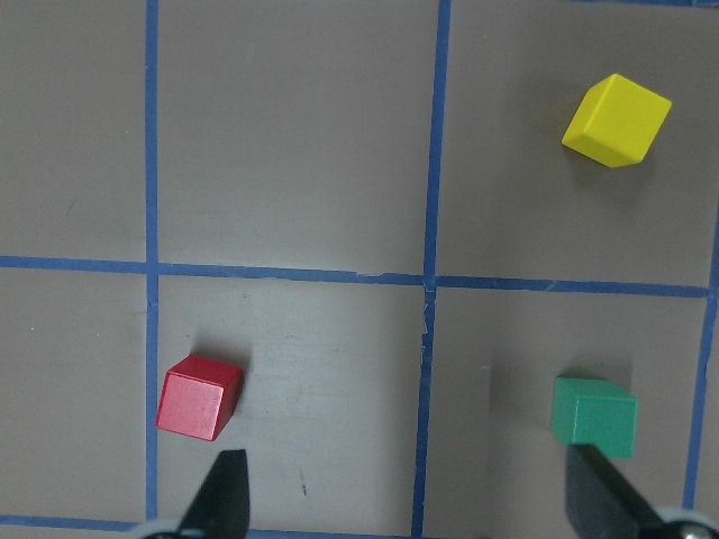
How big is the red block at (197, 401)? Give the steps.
Physical size ≈ 6.4 cm
Opposite edges: (189, 436), (208, 359)
Size in pixels = √((208 - 189)² + (436 - 359)²) = 79 px
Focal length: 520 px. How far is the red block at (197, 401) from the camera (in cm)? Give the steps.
Depth = focal length · physical size / size in pixels = 520 · 6.4 / 79 = 42.1 cm
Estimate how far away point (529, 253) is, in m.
0.44
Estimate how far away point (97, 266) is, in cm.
45.0
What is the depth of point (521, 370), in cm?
45.1
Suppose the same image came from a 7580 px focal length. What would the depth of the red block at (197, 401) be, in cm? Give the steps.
Depth = focal length · physical size / size in pixels = 7580 · 6.4 / 79 = 614.1 cm
